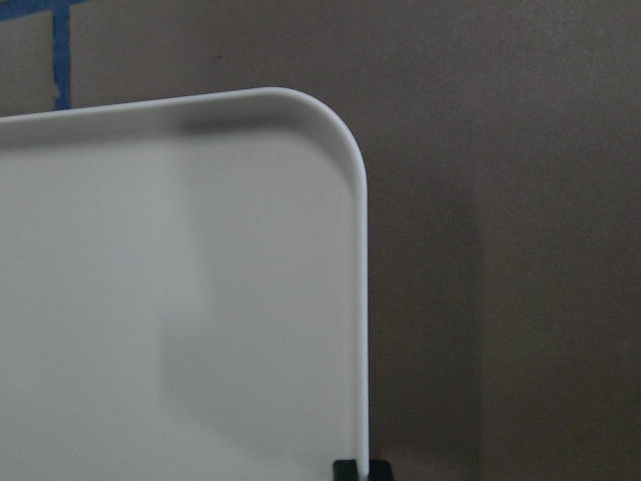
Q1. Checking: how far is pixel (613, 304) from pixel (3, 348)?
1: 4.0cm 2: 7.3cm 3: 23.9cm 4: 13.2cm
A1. 3

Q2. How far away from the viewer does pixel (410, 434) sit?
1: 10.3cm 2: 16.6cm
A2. 2

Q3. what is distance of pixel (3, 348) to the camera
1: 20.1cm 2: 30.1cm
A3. 1

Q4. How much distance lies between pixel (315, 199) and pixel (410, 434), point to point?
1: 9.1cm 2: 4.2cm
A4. 1

